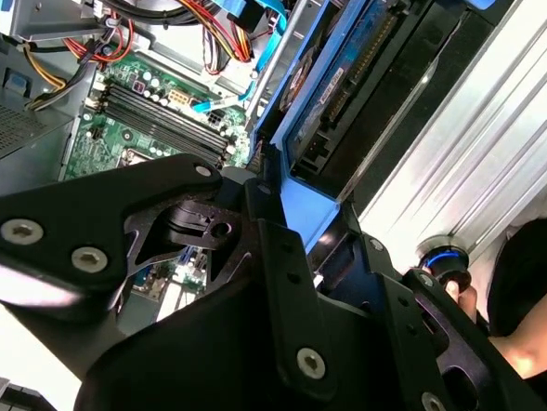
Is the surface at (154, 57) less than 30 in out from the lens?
yes
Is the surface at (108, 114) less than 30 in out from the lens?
yes
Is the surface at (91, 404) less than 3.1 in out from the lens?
yes
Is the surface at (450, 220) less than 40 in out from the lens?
yes
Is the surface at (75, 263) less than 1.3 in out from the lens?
no
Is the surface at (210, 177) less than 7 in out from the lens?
yes
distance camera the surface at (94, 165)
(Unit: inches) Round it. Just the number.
16
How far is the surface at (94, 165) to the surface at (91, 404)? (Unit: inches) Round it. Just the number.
16
